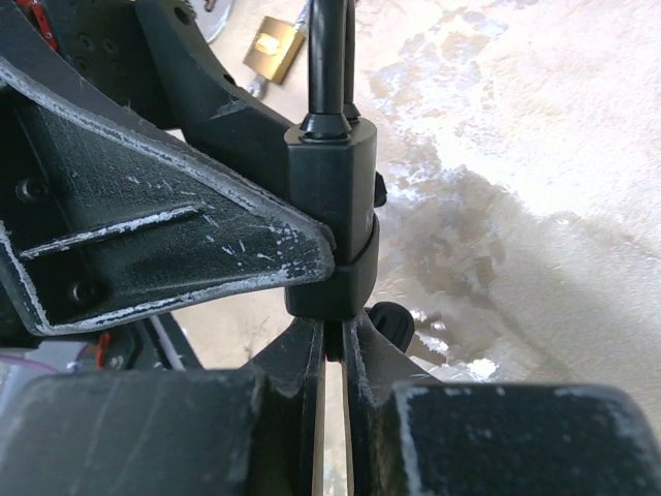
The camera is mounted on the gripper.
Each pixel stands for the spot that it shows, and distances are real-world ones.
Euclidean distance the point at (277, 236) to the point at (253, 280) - 1.4 centimetres.
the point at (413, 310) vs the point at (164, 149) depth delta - 12.7 centimetres.
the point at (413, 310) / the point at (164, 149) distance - 16.1 centimetres.
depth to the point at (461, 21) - 23.4 centimetres.
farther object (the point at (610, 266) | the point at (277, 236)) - The point at (610, 266).
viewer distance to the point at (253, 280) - 10.3 centimetres.
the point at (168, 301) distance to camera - 10.7 centimetres.
